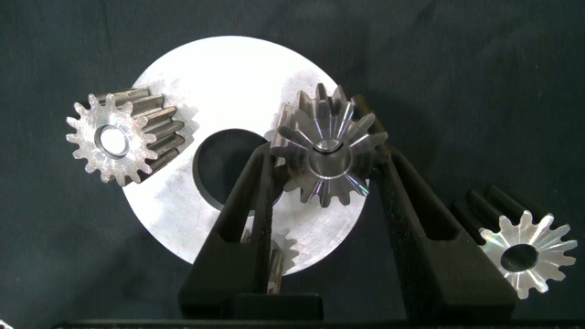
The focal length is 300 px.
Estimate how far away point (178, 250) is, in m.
0.184
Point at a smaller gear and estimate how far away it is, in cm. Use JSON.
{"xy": [126, 140], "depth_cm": 13.0}
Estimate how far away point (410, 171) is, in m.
0.100
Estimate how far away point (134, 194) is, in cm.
17.2
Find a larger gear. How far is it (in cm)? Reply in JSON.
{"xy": [324, 143], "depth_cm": 10.1}
